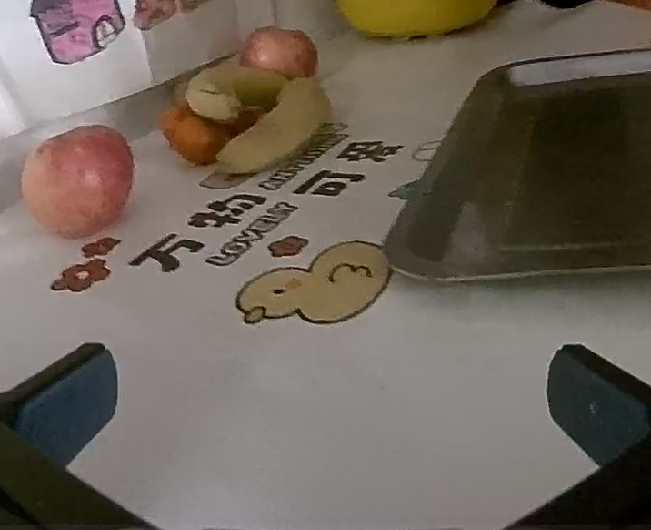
Give me the depth of pixel column 327, row 379. Use a full sentence. The image puts pixel column 327, row 379 at a depth of 22.9 centimetres.
Give me the depth of pixel column 198, row 411. Use a full sentence. The image puts pixel column 198, row 411 at a depth of 22.5 centimetres.
Give me the depth of pixel column 584, row 297. Use a full sentence. The image puts pixel column 584, row 297 at a depth of 23.9 centimetres.
Give me the depth of pixel column 300, row 345. Use a full sentence. The image puts pixel column 300, row 345 at a depth of 24.9 centimetres.
Give me the depth of pixel column 88, row 66. Use a full sentence. The image puts pixel column 88, row 66 at a depth of 46.1 centimetres.
Give me the depth of pixel column 238, row 378. Use a full sentence. The image puts pixel column 238, row 378 at a depth of 23.7 centimetres.
Estimate depth: pixel column 124, row 160. Use a full sentence. In this image, the depth of pixel column 124, row 160 is roughly 36.3 centimetres.
What's the spatial distance between pixel column 88, row 66 and pixel column 300, row 345? Use a full sentence. The distance separating pixel column 88, row 66 and pixel column 300, row 345 is roughly 32.1 centimetres.
